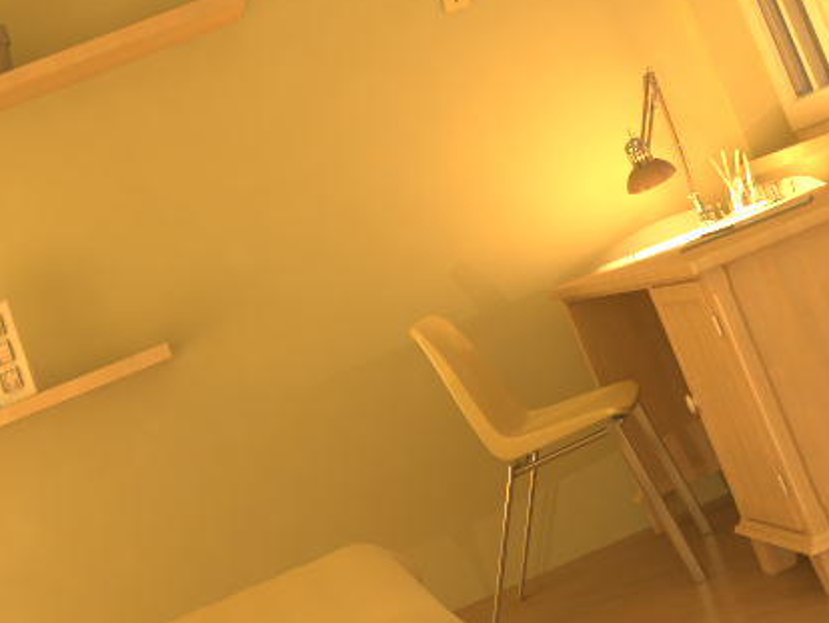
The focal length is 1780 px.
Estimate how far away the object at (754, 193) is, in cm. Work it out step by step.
Edge pixels: (728, 190), (790, 183)
Actual span ≈ 16.5 cm
Span in the image = √((790 - 728)² + (190 - 183)²) = 62 px
Distance from the camera = focal length × actual span / span in the image = 1780 × 16.5 / 62 = 473.7 cm
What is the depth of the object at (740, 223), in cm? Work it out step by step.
Edge pixels: (687, 243), (813, 193)
Actual span ≈ 30.8 cm
Span in the image = √((813 - 687)² + (243 - 193)²) = 136 px
Distance from the camera = focal length × actual span / span in the image = 1780 × 30.8 / 136 = 403.1 cm
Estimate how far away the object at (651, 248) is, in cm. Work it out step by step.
Edge pixels: (599, 267), (715, 228)
Actual span ≈ 32.7 cm
Span in the image = √((715 - 599)² + (267 - 228)²) = 122 px
Distance from the camera = focal length × actual span / span in the image = 1780 × 32.7 / 122 = 477.1 cm
